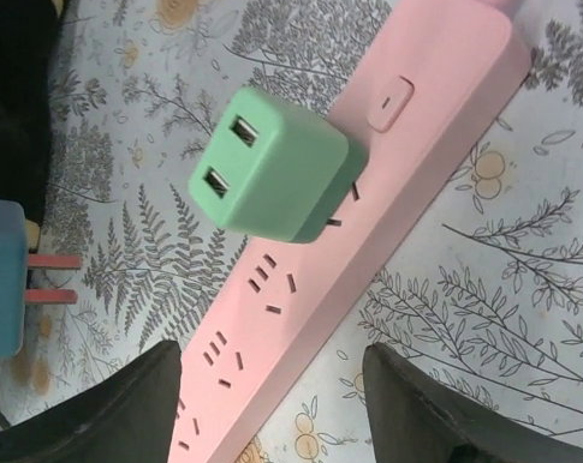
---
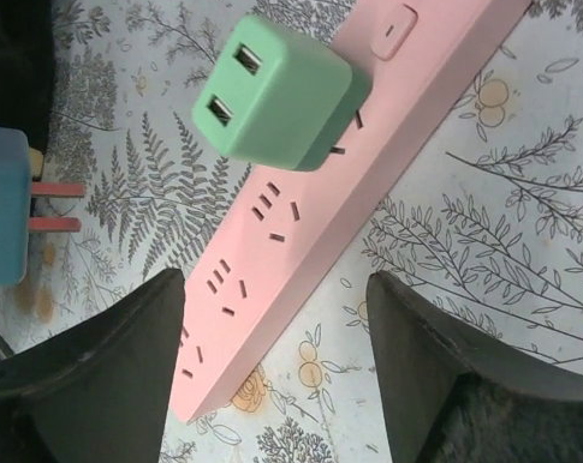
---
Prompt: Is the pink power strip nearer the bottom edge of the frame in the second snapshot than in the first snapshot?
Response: no

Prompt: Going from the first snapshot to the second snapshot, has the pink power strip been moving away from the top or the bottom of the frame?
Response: the bottom

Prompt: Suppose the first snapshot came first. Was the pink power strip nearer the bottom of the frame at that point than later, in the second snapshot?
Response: yes

